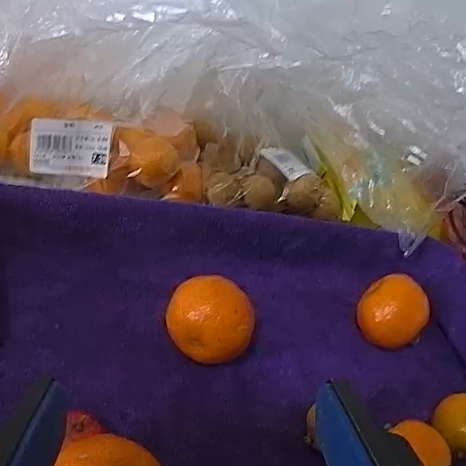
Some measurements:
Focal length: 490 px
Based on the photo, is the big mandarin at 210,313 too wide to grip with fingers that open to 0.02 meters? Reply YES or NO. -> YES
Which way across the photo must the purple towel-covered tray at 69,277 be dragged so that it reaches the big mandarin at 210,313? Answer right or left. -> right
